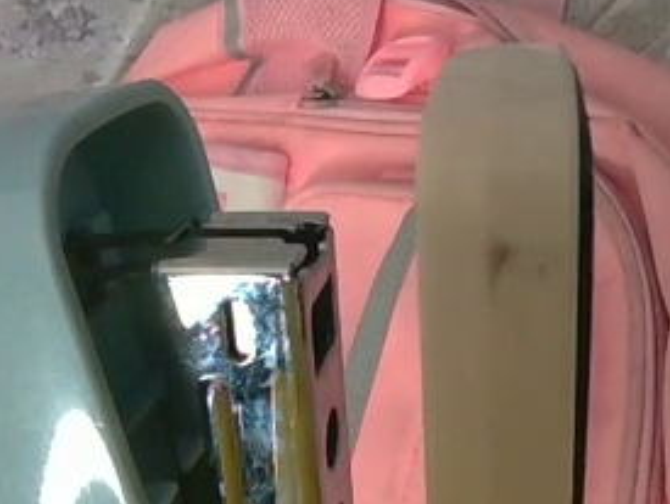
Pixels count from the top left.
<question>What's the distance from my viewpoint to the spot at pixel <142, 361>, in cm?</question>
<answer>8.5 centimeters.</answer>
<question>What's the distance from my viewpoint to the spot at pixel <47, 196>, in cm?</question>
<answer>7.4 centimeters.</answer>
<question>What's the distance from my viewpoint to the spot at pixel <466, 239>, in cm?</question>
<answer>6.3 centimeters.</answer>
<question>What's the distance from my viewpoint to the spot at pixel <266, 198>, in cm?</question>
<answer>38.7 centimeters.</answer>
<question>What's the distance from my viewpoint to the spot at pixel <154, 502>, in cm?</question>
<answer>8.4 centimeters.</answer>
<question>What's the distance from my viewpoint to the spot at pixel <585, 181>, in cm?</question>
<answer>6.4 centimeters.</answer>
